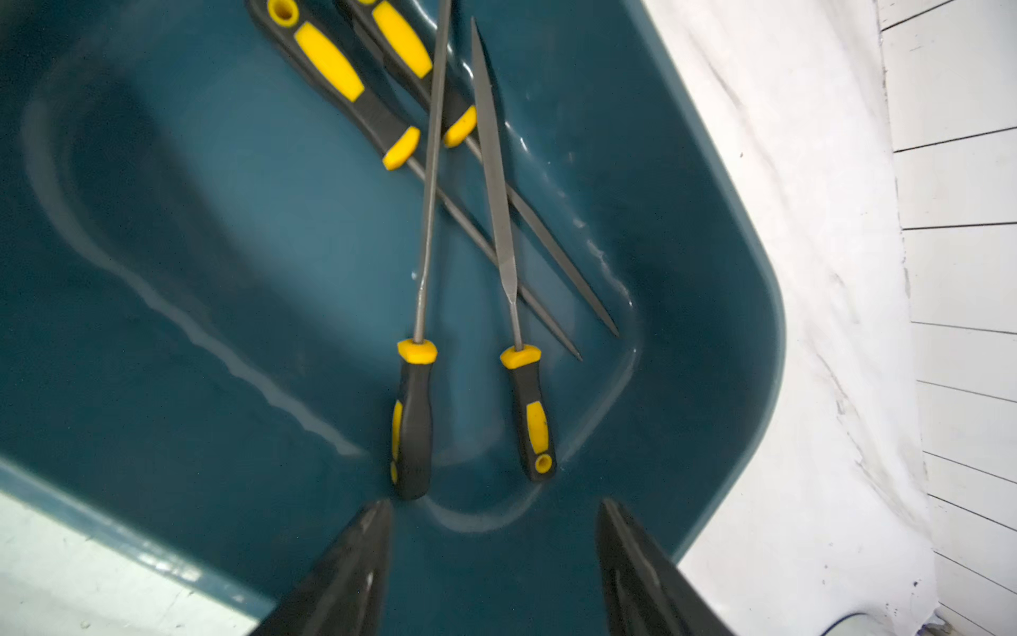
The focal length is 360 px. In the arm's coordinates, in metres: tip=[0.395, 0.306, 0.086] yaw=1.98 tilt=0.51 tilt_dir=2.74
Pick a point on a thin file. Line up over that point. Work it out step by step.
Thin file: at (415, 407)
Spot straight below the gripper: (441, 424)
Offset right in the picture ≈ -0.014 m
Offset up in the picture ≈ 0.014 m
Picture right, in the arm's axes = (cos(yaw), sin(yaw)) = (cos(1.98), sin(1.98)) = (-0.398, 0.917)
Picture up, in the arm's axes = (-sin(yaw), cos(yaw)) = (-0.917, -0.398)
Move = offset right · picture right + offset up · picture up = -0.014 · (-0.398, 0.917) + 0.014 · (-0.917, -0.398) = (-0.007, -0.018) m
Goal = tip + move = (0.395, 0.306) + (-0.007, -0.018) = (0.388, 0.288) m
Length of the move = √((-0.007)² + (-0.018)²) = 0.019 m
Lined up before moving (within 0.02 m)? 0.019 < 0.02, so yes
